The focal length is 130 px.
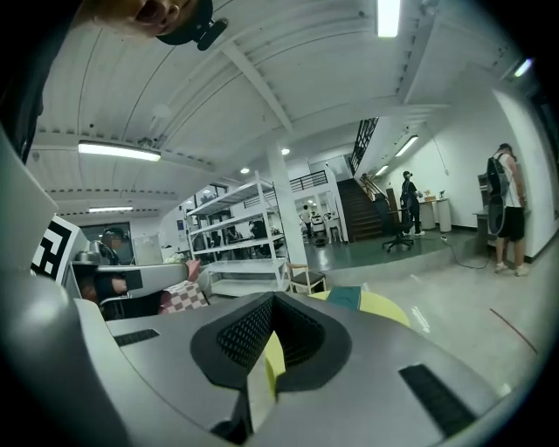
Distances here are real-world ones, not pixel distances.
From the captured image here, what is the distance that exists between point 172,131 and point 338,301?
2518mm

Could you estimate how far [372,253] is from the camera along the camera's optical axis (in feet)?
6.77

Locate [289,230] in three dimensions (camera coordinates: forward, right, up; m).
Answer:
(2.047, 0.174, -0.074)

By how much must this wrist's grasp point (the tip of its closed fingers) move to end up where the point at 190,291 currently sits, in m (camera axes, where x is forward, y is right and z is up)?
(0.920, -0.819, -0.569)

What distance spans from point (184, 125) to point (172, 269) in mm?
2159

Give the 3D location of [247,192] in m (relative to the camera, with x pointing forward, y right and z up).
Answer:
(2.003, -0.487, 0.520)

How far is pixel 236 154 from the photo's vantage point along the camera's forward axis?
7.382ft

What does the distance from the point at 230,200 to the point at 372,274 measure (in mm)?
2579

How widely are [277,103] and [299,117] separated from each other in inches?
23.05

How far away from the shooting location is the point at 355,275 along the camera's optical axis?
1.72 metres

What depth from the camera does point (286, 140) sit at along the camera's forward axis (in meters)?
1.96

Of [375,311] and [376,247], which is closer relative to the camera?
[375,311]

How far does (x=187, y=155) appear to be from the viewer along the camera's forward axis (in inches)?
76.12

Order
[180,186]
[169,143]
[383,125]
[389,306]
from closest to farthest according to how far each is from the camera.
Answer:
[389,306] < [169,143] < [383,125] < [180,186]

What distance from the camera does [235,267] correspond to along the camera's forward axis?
2.18m

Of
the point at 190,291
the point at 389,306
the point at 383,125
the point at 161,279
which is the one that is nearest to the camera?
the point at 161,279

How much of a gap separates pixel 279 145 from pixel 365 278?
2.54 meters

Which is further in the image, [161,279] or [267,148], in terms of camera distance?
[267,148]

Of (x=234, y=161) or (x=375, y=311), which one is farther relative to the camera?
(x=234, y=161)

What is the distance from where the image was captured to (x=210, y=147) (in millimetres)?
1961

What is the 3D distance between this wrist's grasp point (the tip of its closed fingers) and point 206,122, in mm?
2195

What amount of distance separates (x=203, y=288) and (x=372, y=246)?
121.75 inches

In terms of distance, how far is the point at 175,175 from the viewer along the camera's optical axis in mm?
2357

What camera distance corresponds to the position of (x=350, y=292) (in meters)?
0.55

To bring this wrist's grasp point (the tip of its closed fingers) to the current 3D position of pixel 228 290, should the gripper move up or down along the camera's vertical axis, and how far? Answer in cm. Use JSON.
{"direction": "down", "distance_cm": 115.6}

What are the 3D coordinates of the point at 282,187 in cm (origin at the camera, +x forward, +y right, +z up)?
(204.8, 6.5, 61.1)

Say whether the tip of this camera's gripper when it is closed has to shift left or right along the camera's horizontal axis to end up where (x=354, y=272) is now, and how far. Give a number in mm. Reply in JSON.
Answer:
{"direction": "right", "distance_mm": 1135}
